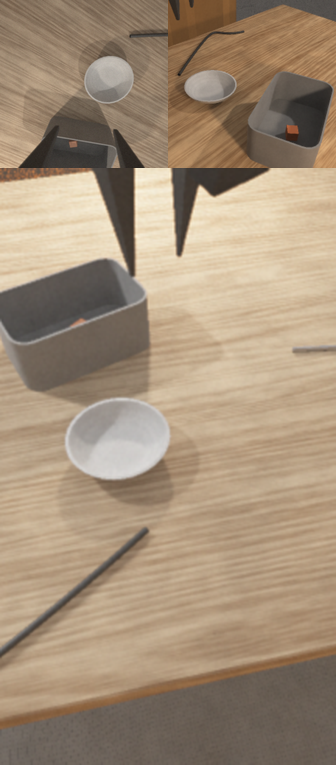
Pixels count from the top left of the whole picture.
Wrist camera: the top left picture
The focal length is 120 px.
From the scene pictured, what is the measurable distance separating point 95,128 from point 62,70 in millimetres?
162

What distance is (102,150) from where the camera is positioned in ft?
1.142

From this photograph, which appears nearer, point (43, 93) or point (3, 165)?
point (43, 93)

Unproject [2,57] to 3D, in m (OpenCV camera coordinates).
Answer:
(-0.178, -0.058, 0.268)

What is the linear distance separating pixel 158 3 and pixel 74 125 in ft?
1.022

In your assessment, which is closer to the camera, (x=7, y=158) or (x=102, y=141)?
(x=102, y=141)

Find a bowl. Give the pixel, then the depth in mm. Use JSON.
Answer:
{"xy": [109, 79], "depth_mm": 281}

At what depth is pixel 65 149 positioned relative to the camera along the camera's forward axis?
0.346m

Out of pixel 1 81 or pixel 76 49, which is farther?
pixel 1 81

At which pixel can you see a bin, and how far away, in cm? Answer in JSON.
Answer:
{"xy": [84, 149], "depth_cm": 34.7}

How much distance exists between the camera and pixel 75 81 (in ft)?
0.940

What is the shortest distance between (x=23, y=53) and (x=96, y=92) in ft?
0.607

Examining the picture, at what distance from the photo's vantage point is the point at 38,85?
0.288 metres

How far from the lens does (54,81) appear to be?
11.26 inches

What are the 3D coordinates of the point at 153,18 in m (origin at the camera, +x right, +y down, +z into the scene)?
(0.139, -0.132, 0.246)

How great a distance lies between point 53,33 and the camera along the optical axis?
0.830 ft

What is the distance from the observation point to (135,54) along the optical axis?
0.879ft

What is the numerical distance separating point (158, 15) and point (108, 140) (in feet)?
0.917

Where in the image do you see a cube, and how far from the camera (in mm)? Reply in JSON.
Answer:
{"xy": [73, 143], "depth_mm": 316}

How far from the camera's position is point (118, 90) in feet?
0.935
